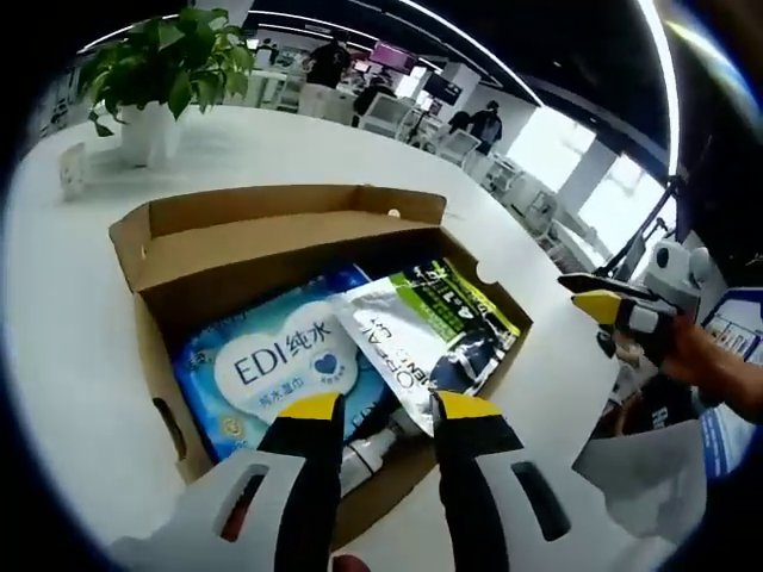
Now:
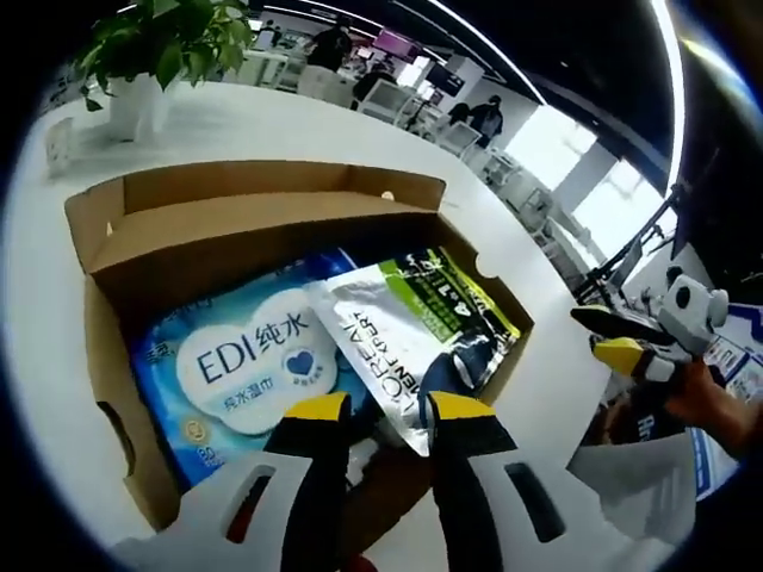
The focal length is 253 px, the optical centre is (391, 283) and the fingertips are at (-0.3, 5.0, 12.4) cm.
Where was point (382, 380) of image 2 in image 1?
[397, 374]
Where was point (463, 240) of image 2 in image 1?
[464, 250]
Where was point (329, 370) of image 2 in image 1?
[350, 369]
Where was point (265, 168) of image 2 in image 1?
[277, 193]
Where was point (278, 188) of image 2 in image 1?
[291, 211]
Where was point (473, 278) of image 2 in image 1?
[475, 284]
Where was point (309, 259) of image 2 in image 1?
[329, 274]
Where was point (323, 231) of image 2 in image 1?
[340, 250]
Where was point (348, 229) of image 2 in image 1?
[361, 247]
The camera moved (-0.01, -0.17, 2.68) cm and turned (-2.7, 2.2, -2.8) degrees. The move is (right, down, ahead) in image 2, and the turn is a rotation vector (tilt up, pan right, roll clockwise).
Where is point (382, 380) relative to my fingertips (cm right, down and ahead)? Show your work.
Match in image 1: (397, 374)
Lens distortion: small
With the camera's turn undone = (397, 374) rotated by (2.7, -2.2, 2.8) degrees = (383, 361)
Disparity in y = 361 - 380 = -19 px
Pixels from centre = 361 - 283 = 78 px
Depth = (focal length · move down - pixels from centre · move ahead) / disparity = (253 · (-0.17) - 78 · 2.68) / (-19) = (-43.01 - 209.04) / (-19) = -252.05 / (-19) = 13.3 cm
Right of the camera ≈ -0.5 cm
Down from the camera ≈ 5.4 cm
From the fingertips = (right, down, depth) - fingertips = (-0.5, 5.4, 13.3) - (-0.3, 5.0, 12.4) = (-0.2, 0.4, 0.9) cm
Between the fingers? maybe
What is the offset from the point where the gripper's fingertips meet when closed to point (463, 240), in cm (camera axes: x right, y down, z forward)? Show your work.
Match in image 1: (464, 250)
Lens distortion: small
With the camera's turn undone = (464, 250) rotated by (2.7, -2.2, 2.8) degrees = (456, 242)
Disparity in x = 456 - 463 = -7 px, too small to triangulate
Estimated depth ≈ 24.0 cm
Right of the camera ≈ 7.1 cm
Down from the camera ≈ -4.3 cm
From the fingertips = (right, down, depth) - fingertips = (7.1, -4.3, 24.0) - (-0.3, 5.0, 12.4) = (7.4, -9.3, 11.6) cm
Between the fingers? no
